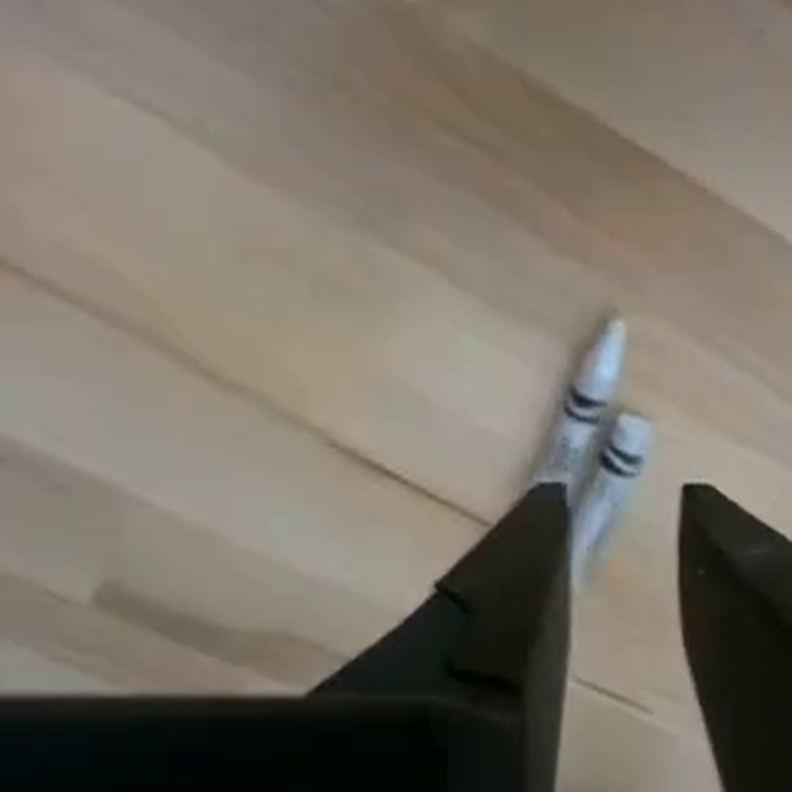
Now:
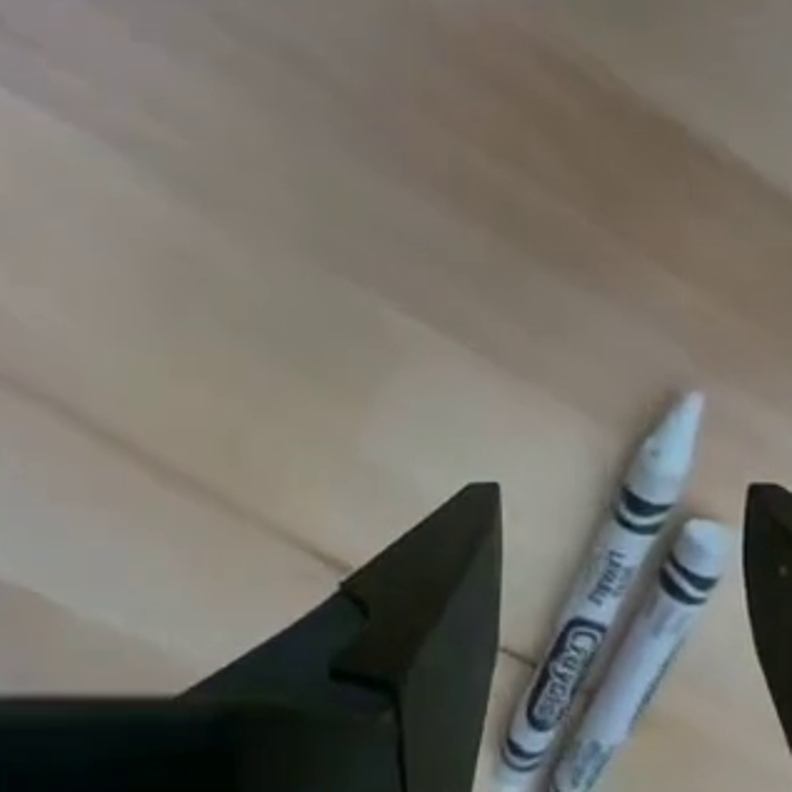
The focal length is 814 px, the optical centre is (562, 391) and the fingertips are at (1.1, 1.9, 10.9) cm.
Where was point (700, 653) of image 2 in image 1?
[632, 518]
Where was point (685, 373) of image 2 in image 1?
[612, 301]
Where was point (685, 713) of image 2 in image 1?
[622, 568]
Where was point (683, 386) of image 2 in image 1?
[611, 314]
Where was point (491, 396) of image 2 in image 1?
[472, 320]
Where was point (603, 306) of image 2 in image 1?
[552, 252]
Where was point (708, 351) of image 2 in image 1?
[628, 284]
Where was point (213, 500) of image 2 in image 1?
[259, 407]
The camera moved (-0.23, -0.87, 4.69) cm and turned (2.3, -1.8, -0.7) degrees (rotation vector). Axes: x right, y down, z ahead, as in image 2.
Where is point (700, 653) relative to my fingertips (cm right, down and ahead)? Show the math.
In image 1: (632, 518)
Lens distortion: small
Corrected for the turn = (632, 518) rotated by (-2.3, 1.8, 0.7) degrees = (657, 553)
Shift in y = 553 - 653 = -100 px
Pixels from centre = 553 - 391 = 162 px
Depth = (focal length * move down - pixels from centre * move ahead) / shift = (814 * (-0.87) - 162 * 4.69) / (-100) = (-708.18 - 759.78) / (-100) = -1467.96 / (-100) = 14.7 cm
Right of the camera = (x - centre x) * depth / focal length = (700 - 562) * 14.7 / 814 = 2.5 cm
Down from the camera = (y - centre y) * depth / focal length = (653 - 391) * 14.7 / 814 = 4.7 cm
From the fingertips = (right, down, depth) - fingertips = (2.5, 4.7, 14.7) - (1.1, 1.9, 10.9) = (1.4, 2.8, 3.8) cm
Would closing now pinch that exact spot? no
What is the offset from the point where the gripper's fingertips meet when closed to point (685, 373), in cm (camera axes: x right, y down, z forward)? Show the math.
In image 1: (612, 301)
Lens distortion: small
Corrected for the turn = (612, 301) rotated by (-2.3, 1.8, 0.7) degrees = (638, 335)
Shift in x = 638 - 685 = -47 px
Pixels from centre = 638 - 562 = 76 px
Depth = (focal length * move right - pixels from centre * move ahead) / shift = (814 * (-0.23) - 76 * 4.69) / (-47) = (-187.22 - 356.44) / (-47) = -543.66 / (-47) = 11.6 cm
Right of the camera = (x - centre x) * depth / focal length = (685 - 562) * 11.6 / 814 = 1.8 cm
Down from the camera = (y - centre y) * depth / focal length = (373 - 391) * 11.6 / 814 = -0.3 cm
From the fingertips = (right, down, depth) - fingertips = (1.8, -0.3, 11.6) - (1.1, 1.9, 10.9) = (0.7, -2.2, 0.7) cm
Would closing now pinch that exact spot? maybe
